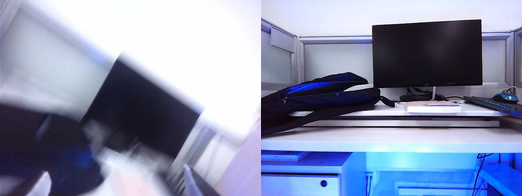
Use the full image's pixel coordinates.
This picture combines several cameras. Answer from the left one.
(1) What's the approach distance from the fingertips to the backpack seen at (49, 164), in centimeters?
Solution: Close to 23.9 centimeters.
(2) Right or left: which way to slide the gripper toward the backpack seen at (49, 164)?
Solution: Easy: left.
